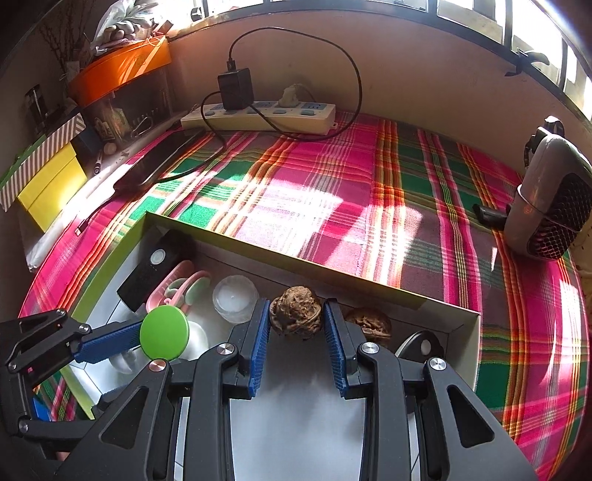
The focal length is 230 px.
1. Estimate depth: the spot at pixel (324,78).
Approx. 0.311 metres
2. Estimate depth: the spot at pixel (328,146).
Approx. 0.258 metres
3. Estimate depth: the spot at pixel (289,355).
Approx. 0.121 metres
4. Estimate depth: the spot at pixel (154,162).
Approx. 0.248 metres
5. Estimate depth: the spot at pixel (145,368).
Approx. 0.060 metres
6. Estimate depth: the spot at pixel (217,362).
Approx. 0.070 metres
